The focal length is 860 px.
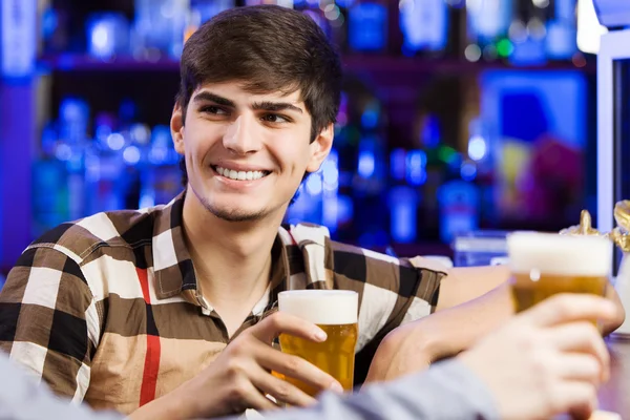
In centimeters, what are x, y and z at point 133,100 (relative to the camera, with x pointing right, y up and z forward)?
(-76, 46, 360)

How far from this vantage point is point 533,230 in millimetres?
3559

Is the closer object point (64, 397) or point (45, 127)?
point (64, 397)

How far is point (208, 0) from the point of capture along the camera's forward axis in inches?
135

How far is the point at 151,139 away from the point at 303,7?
0.82m

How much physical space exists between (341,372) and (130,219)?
73 centimetres

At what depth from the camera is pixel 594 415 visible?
893 mm

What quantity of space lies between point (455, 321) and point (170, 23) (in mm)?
2398

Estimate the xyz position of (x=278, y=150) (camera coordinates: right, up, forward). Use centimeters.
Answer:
(-7, 12, 167)

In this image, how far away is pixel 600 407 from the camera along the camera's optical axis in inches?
40.1

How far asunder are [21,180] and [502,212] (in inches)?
76.5

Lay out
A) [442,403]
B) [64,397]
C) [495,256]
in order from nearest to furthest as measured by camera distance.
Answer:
1. [442,403]
2. [64,397]
3. [495,256]

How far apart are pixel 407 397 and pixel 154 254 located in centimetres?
100

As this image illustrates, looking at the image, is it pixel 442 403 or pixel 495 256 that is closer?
pixel 442 403

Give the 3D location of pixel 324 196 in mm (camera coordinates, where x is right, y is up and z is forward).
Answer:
(39, 52, 3385)

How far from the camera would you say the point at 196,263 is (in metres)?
1.73

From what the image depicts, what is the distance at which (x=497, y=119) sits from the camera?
3768 mm

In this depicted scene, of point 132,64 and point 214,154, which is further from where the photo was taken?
point 132,64

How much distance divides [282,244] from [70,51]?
2.02 metres

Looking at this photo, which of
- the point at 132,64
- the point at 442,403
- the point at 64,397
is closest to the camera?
the point at 442,403

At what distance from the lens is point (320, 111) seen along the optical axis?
1.81 metres

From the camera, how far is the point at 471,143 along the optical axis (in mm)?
3588

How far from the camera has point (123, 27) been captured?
3.45 metres
